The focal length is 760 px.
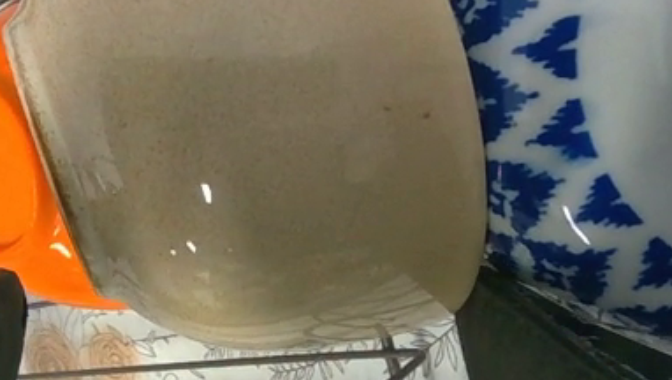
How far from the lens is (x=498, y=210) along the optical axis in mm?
122

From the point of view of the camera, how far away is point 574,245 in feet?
0.377

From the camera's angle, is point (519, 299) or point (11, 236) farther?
point (11, 236)

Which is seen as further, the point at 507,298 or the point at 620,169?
the point at 507,298

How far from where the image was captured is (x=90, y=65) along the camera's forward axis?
12.0 cm

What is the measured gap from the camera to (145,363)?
30.7 centimetres

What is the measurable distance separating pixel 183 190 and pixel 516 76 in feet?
0.174

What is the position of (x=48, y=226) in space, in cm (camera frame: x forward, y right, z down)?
(20.8, -8.2, 1.0)

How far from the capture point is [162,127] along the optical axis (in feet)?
0.388

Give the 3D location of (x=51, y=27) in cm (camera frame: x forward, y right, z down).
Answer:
(12.2, -4.8, -2.7)

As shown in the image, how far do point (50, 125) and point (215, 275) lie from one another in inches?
1.49

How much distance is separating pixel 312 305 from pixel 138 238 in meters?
0.031

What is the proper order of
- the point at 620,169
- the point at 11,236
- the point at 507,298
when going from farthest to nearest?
1. the point at 11,236
2. the point at 507,298
3. the point at 620,169

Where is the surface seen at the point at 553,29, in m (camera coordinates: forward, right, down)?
(0.110, 0.030, -0.022)

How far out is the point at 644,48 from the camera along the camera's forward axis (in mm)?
104

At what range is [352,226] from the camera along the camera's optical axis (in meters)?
0.117

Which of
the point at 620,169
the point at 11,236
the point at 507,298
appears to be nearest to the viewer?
the point at 620,169

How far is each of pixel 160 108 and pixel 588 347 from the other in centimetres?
7.0

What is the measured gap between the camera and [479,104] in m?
0.118

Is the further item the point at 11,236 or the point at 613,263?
the point at 11,236

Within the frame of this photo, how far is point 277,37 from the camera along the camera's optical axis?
0.112m

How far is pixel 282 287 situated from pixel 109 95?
0.042m
